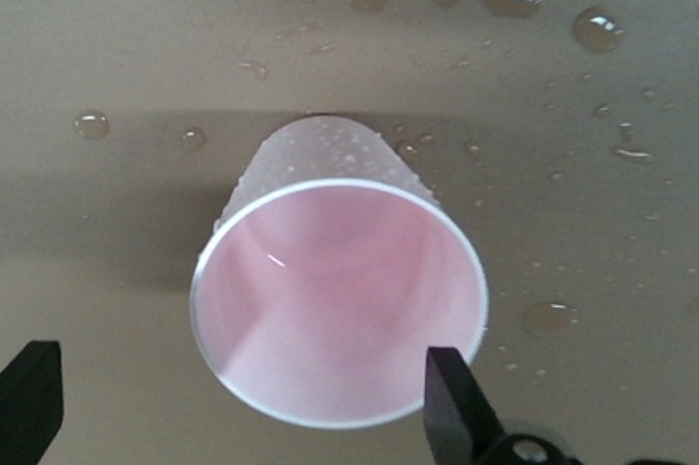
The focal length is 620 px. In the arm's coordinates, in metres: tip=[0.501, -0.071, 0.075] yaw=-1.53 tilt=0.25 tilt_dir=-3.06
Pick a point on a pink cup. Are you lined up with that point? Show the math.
Pink cup: pixel (276, 324)
Spot straight below the gripper: (249, 317)
Offset right in the picture ≈ 0.009 m
Offset up in the picture ≈ -0.009 m
Picture right, in the arm's axes = (cos(yaw), sin(yaw)) = (cos(-1.53), sin(-1.53)) = (0.041, -0.999)
Picture up, in the arm's axes = (-sin(yaw), cos(yaw)) = (0.999, 0.041)
Move = offset right × picture right + offset up × picture up = 0.009 × (0.041, -0.999) + (-0.009) × (0.999, 0.041) = (-0.009, -0.009) m
New position = tip + move = (0.501, -0.071) + (-0.009, -0.009) = (0.492, -0.080) m
Distance to move = √((-0.009)² + (-0.009)²) = 0.013 m
Lined up (within 0.02 m)? 0.013 < 0.02, so yes
